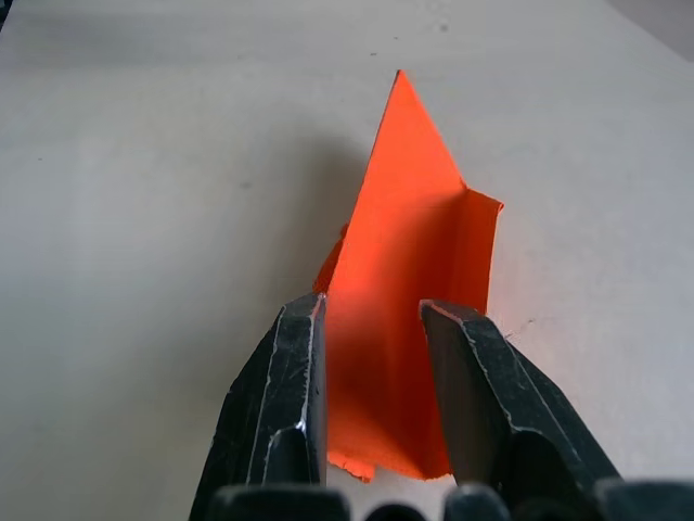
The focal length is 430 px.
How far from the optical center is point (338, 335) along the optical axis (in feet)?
0.367

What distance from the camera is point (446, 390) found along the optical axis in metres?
0.082

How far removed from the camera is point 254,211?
0.172 meters

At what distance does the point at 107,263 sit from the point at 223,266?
0.140 feet

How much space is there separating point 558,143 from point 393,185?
0.114 meters

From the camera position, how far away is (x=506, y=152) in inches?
7.86

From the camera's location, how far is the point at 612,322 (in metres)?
0.146

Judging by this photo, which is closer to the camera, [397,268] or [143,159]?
[397,268]

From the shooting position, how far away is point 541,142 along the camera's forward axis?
0.205m

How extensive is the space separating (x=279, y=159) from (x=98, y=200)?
0.077 meters

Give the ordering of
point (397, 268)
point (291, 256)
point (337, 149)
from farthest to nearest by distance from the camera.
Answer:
point (337, 149) > point (291, 256) > point (397, 268)

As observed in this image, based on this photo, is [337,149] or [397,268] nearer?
[397,268]

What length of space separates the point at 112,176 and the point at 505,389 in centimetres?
18.1

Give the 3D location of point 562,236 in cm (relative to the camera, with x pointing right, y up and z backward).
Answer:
(8.5, 0.9, -16.9)

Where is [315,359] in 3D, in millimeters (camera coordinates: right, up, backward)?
(-5, -17, -70)

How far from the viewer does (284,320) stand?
79mm

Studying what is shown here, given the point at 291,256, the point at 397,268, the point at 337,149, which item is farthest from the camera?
the point at 337,149

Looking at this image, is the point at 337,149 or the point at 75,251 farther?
the point at 337,149

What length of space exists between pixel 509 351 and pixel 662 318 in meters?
0.113

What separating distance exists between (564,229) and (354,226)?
96 millimetres

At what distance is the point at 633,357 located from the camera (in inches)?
5.43

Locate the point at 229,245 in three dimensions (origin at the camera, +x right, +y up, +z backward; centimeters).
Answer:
(-4.5, 0.5, -16.1)

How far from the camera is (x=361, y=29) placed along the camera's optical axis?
0.270 meters
